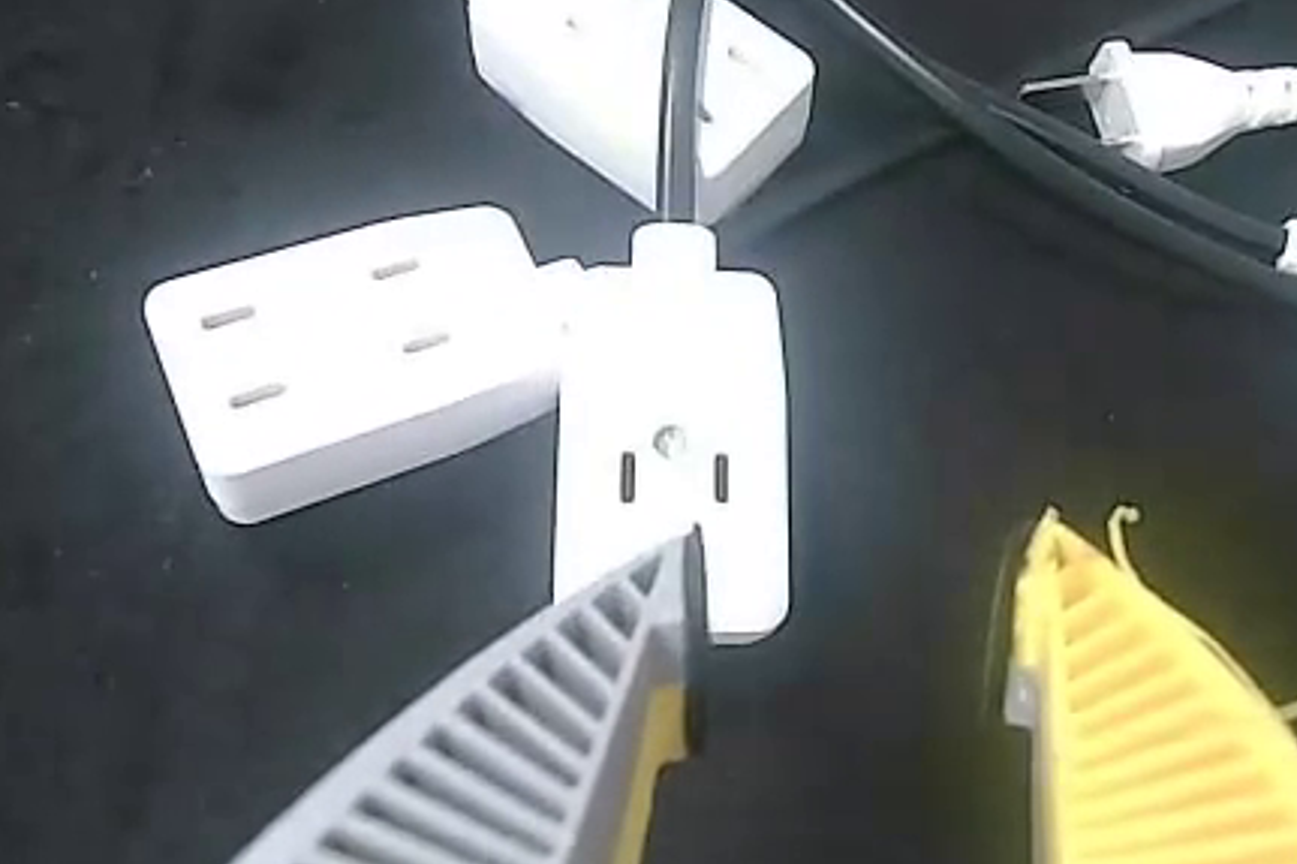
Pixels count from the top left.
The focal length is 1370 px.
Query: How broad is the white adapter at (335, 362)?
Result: My estimate is 3cm.
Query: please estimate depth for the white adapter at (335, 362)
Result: Its depth is about 18cm.
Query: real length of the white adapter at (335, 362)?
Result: Estimated 5cm.
